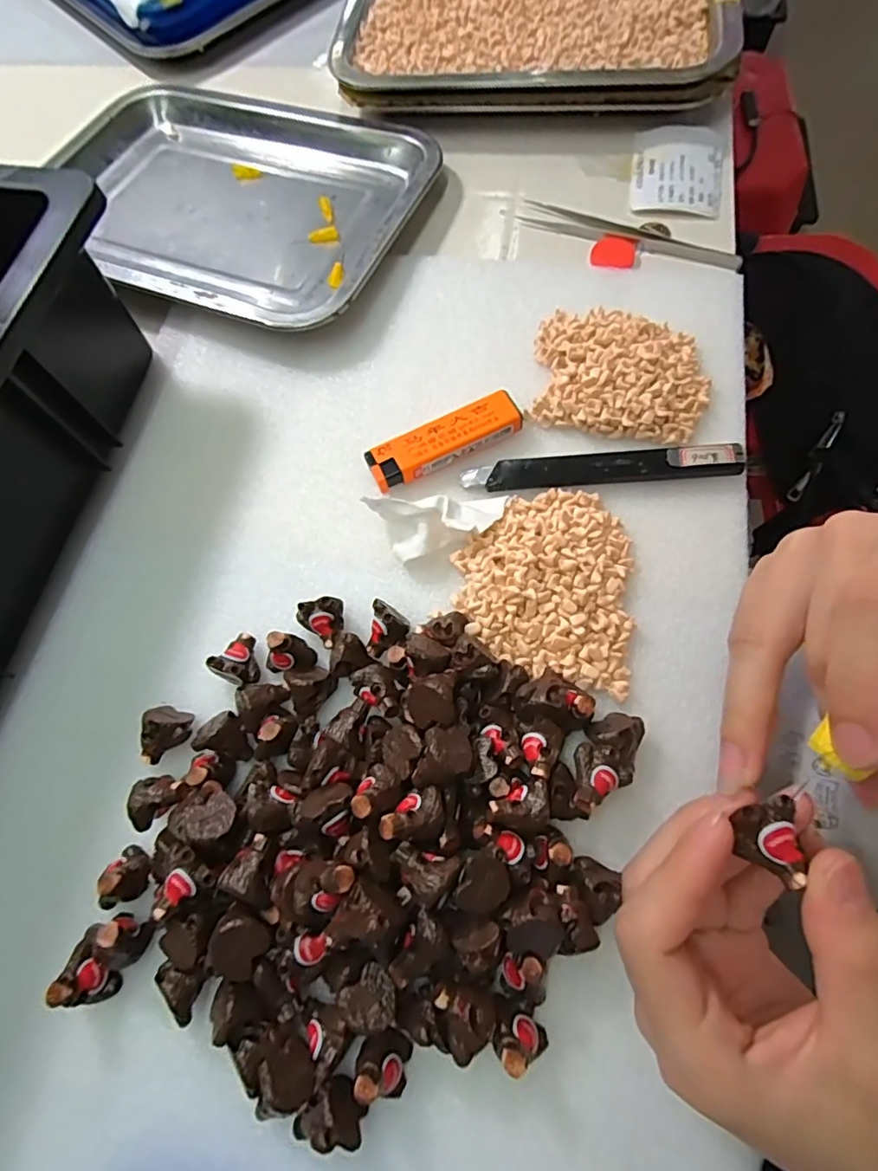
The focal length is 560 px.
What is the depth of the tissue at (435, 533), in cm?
26.4
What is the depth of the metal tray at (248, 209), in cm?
36.1
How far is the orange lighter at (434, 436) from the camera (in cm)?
28.5
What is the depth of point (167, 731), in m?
0.233
